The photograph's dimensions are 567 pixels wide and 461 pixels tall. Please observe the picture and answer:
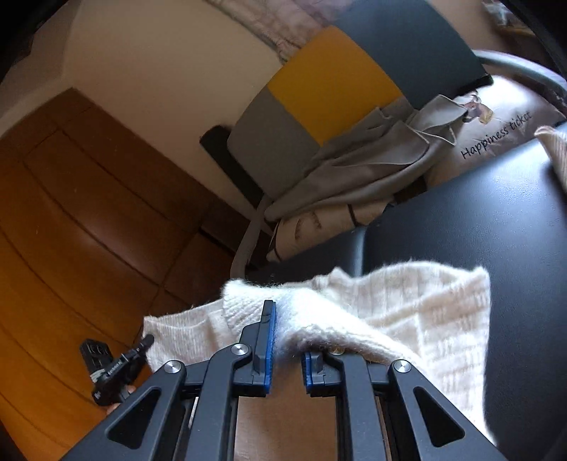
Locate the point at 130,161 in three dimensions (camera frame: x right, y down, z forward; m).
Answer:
(-0.972, -0.560, 1.068)

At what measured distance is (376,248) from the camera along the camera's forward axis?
295 mm

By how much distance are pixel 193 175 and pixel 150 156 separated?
34.6 cm

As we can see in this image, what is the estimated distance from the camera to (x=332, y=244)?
0.384m

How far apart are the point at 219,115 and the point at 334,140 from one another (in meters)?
0.677

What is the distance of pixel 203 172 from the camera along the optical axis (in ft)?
4.208

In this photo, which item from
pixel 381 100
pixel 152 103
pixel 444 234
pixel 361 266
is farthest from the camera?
pixel 152 103

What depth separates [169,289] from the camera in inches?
39.99

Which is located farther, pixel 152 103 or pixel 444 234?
pixel 152 103

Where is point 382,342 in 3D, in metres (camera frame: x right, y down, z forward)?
(0.040, 0.038, 0.075)

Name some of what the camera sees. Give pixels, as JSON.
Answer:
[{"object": "wooden wardrobe", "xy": [71, 231]}, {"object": "printed cushion", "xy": [496, 135]}, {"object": "sweater", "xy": [425, 309]}, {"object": "table", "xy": [478, 220]}]

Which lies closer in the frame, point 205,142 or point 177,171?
point 205,142

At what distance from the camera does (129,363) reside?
258mm

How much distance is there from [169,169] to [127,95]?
0.658 metres

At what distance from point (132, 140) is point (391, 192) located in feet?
5.129

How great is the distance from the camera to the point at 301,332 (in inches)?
3.26

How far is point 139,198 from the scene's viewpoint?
1053mm

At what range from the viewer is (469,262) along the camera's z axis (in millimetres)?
165
